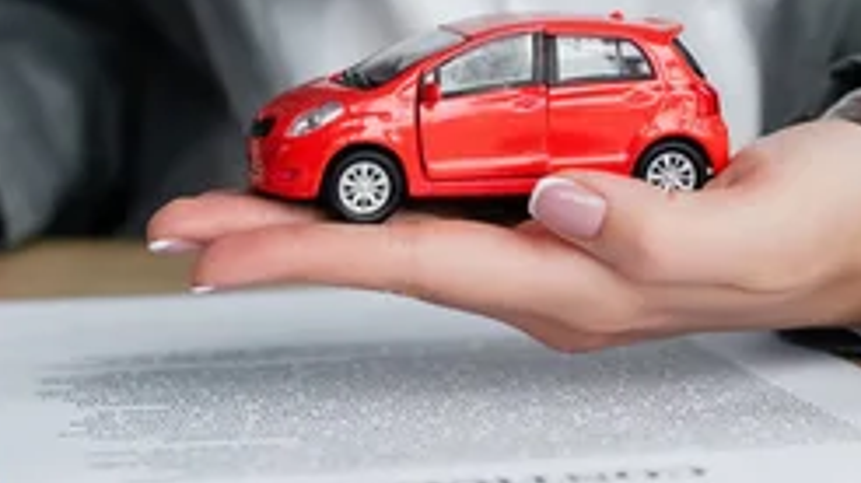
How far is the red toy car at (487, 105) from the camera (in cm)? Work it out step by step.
Endpoints: (247, 141), (718, 93)
True size ≈ 15.2 cm
Apparent size = √((718 - 247)² + (141 - 93)²) = 473 px
Focal length ≈ 2310 px
Distance = focal length × true size / apparent size = 2310 × 15.2 / 473 = 74.2 cm
